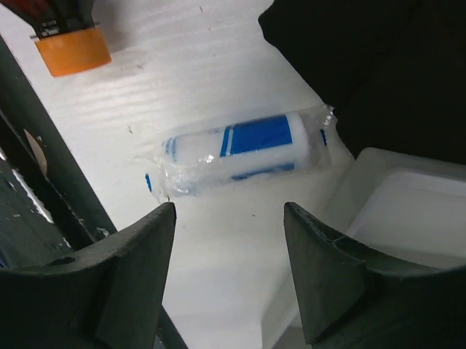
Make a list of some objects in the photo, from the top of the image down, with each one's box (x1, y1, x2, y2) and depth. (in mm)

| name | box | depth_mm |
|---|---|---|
| bottle with orange cap | [0, 0, 111, 77] | 120 |
| black cloth | [259, 0, 466, 164] | 136 |
| plastic wrapped white roll | [156, 113, 323, 196] | 160 |
| white plastic bin | [323, 149, 466, 268] | 184 |

